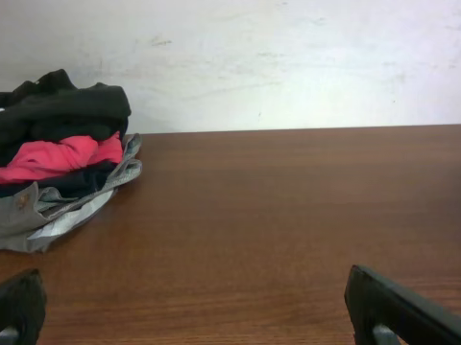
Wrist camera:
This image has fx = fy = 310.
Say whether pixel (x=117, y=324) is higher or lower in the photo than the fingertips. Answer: lower
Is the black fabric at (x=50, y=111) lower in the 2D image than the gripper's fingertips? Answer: no
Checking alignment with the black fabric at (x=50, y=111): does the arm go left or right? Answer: left
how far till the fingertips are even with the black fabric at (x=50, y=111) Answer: 294 mm
